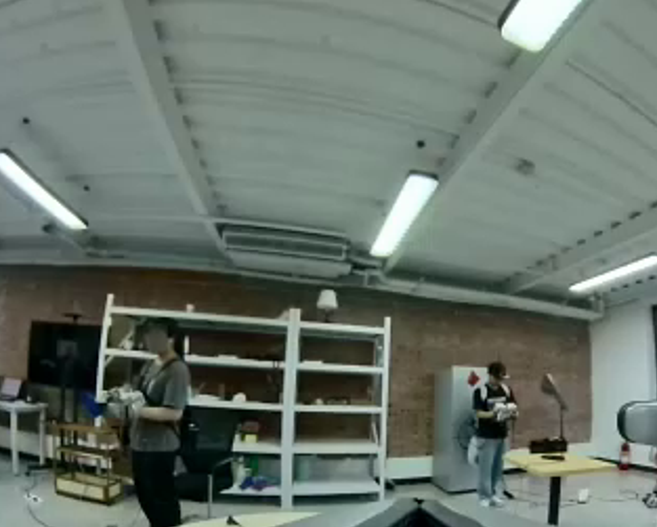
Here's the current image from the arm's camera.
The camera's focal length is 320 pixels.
Tell me whether the surface at (324, 481) is closer to the camera than the surface at (550, 297). True or false?
Answer:
true
Work out which of the surface at (204, 328) and the surface at (221, 221) is closer to the camera.
Answer:
the surface at (221, 221)
From where the camera stands, is the surface at (376, 120) or the surface at (332, 213) closer?
Answer:
the surface at (376, 120)
how far is the surface at (376, 120) from the surface at (536, 248) in real life
Measure in feet. Roughly is fine.
Answer:
8 feet
How far is the surface at (536, 248) from me, looking through this camera, in feet? Roughly is fine.
Answer:
10 feet
How far do you reckon the surface at (221, 221) is from the surface at (204, 328), in feet? Roughly is fine.
Answer:
4 feet
how far apart the surface at (324, 481) and the surface at (332, 213)
Measure in feet. Roughly is fine.
Answer:
9 feet
